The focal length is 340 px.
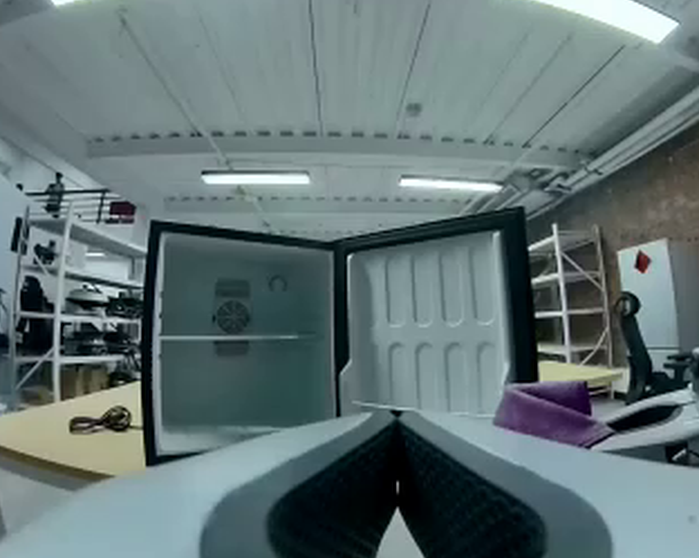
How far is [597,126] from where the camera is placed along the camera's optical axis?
266.4 cm

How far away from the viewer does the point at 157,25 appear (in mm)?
1755

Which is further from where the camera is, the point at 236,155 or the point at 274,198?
the point at 274,198

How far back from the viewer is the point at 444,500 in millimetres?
83

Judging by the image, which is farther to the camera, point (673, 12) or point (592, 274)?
point (592, 274)

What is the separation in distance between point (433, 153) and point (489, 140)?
628 mm

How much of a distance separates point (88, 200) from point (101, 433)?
4.858 m

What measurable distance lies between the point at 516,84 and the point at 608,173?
164.9cm

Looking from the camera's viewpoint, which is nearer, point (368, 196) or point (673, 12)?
point (673, 12)

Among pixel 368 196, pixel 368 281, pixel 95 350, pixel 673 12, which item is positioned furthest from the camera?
pixel 368 196

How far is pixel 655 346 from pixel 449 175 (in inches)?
109.73

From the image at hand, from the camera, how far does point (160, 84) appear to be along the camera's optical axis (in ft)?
7.758

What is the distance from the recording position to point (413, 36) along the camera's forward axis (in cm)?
189.7

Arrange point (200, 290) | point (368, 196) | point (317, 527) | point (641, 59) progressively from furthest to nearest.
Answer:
point (368, 196) > point (641, 59) > point (200, 290) > point (317, 527)

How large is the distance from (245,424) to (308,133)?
117.74 inches

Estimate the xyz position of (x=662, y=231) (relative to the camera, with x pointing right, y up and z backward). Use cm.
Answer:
(288.7, 39.1, -234.8)

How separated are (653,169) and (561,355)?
2.314 metres

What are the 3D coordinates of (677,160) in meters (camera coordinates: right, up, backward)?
(2.911, 1.027, -2.081)

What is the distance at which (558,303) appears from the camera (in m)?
3.664

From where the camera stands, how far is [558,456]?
0.235ft

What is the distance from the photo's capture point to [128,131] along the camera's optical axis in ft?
9.941

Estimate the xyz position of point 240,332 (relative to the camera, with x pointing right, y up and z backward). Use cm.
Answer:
(-28.1, -14.0, -86.6)

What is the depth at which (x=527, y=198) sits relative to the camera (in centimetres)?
394.3
